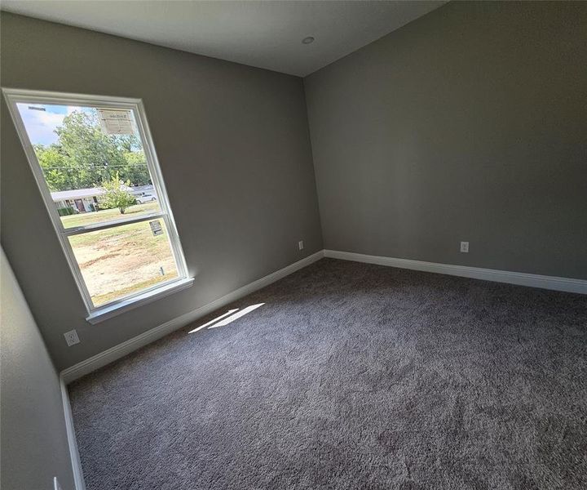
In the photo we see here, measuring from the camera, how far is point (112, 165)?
2201 millimetres

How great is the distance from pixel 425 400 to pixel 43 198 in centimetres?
292

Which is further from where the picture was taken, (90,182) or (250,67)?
(250,67)

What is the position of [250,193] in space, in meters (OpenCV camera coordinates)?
(-0.52, -0.62, 3.11)

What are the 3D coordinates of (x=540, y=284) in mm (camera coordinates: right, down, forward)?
(2333, 373, 2404)

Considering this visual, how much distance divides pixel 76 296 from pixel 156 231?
2.66ft

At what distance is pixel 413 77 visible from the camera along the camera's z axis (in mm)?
2682

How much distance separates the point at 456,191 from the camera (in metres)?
2.70

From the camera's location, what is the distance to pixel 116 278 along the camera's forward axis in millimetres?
2303

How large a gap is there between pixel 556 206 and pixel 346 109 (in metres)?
2.36

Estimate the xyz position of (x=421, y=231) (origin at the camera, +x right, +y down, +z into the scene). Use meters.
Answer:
(1.53, -0.16, 3.05)

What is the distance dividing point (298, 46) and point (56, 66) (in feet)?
6.97

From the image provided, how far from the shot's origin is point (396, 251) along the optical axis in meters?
3.34

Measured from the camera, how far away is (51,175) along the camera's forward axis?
6.34 feet

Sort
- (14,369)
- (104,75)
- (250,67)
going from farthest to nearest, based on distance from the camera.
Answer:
(250,67), (104,75), (14,369)

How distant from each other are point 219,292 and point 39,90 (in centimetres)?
222

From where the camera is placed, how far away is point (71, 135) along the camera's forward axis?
2.00 m

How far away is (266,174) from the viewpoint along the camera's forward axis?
3.26 meters

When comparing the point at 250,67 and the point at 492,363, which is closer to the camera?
the point at 492,363

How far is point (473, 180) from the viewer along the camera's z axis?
8.45 ft

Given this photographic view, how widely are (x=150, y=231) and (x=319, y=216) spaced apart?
7.86ft

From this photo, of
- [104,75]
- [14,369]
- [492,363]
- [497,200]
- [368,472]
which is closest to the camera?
[14,369]

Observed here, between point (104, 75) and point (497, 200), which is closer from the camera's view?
point (104, 75)
